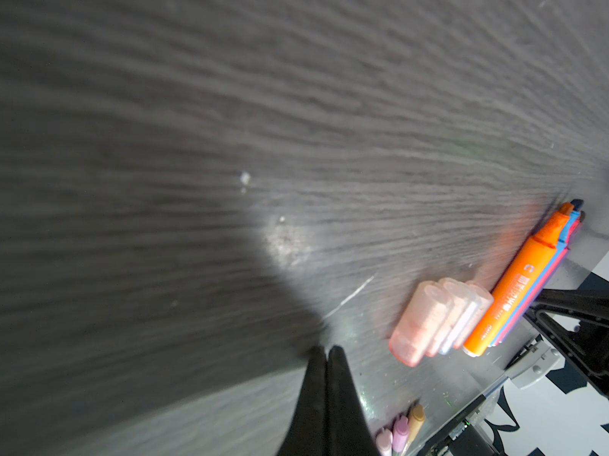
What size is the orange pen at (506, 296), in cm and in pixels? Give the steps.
Physical size ≈ 12.1 cm
Opposite edges: (467, 352), (571, 204)
Size in pixels = √((571 − 467)² + (352 − 204)²) = 181 px
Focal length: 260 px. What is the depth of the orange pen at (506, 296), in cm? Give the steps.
Distance from the camera = focal length × physical size / size in pixels = 260 × 12.1 / 181 = 17.4 cm
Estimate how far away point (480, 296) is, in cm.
13.2
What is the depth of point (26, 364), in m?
0.045
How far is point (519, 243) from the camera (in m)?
0.162
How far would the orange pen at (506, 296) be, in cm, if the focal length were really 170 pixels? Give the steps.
Distance from the camera = focal length × physical size / size in pixels = 170 × 12.1 / 181 = 11.4 cm
